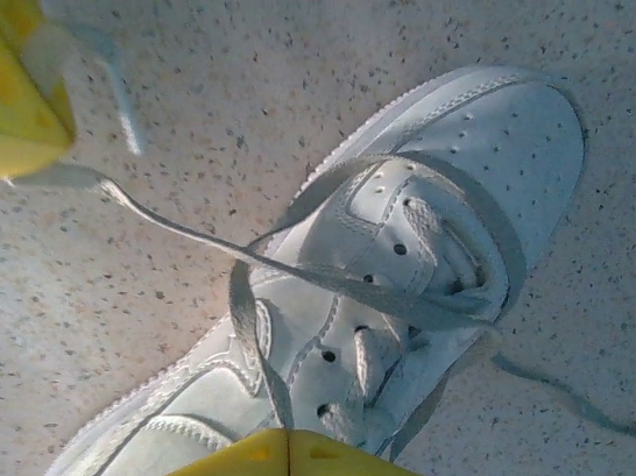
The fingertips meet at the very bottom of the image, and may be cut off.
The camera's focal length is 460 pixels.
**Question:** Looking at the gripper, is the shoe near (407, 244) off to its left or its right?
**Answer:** right

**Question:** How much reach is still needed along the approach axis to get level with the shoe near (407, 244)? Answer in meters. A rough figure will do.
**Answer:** 0.06 meters

